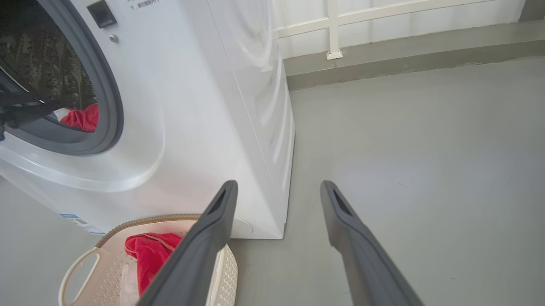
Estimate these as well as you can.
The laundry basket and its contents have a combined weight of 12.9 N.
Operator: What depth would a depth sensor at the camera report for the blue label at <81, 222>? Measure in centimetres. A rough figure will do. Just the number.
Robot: 57
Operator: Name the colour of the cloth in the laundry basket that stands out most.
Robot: Red
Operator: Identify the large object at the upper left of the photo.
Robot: It is a white front-loading washing machine.
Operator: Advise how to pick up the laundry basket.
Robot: Grip it by its handle or rim and keep it level.
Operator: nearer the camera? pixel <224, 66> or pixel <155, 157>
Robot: pixel <224, 66>
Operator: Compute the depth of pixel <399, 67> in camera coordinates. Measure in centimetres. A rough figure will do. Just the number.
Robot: 92
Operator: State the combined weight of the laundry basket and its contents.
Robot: 12.9 N
